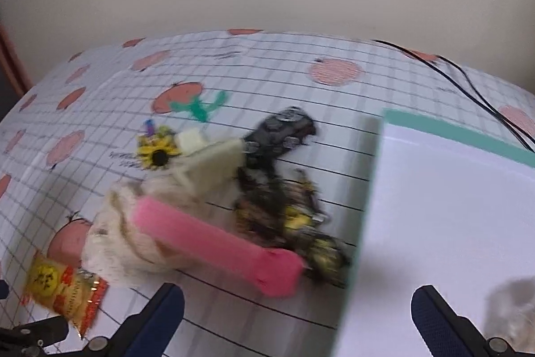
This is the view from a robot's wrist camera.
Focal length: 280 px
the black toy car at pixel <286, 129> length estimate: 6.2 centimeters
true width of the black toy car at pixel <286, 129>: 3.3 centimeters
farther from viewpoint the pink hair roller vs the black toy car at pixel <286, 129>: the black toy car
